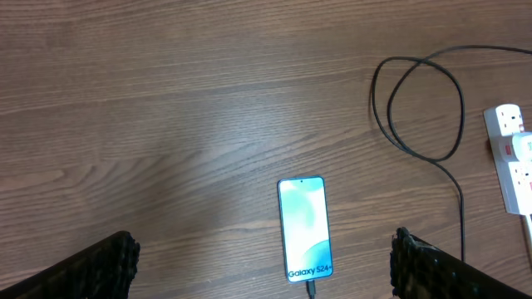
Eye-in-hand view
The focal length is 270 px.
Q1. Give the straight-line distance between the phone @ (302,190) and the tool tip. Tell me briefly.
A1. 13.2 in from the fingertips.

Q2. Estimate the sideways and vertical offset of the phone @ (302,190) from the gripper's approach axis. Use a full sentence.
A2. Move the gripper 2.2 in to the right and 6.8 in down.

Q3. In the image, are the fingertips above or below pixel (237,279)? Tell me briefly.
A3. The fingertips appear above pixel (237,279) in the image.

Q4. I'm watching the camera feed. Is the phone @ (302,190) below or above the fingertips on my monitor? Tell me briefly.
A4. In the 2D image, the phone @ (302,190) is above the fingertips.

